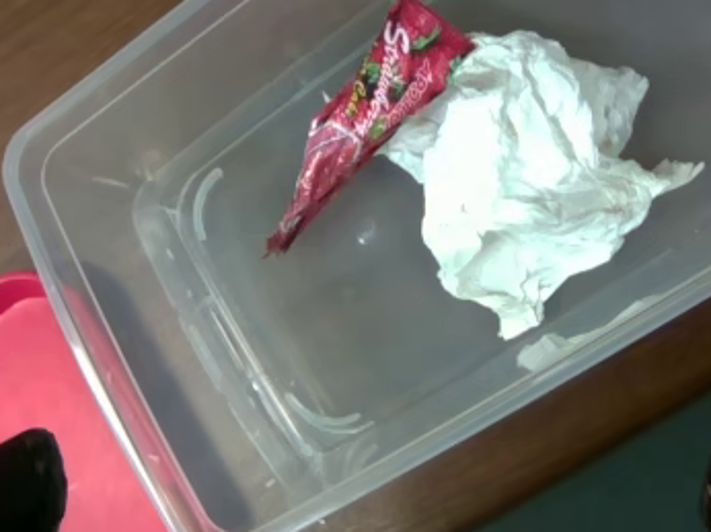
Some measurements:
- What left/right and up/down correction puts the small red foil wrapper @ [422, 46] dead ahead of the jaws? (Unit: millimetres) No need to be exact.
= right 16; up 18
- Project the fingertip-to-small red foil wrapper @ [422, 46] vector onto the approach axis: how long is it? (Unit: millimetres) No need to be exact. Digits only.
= 229
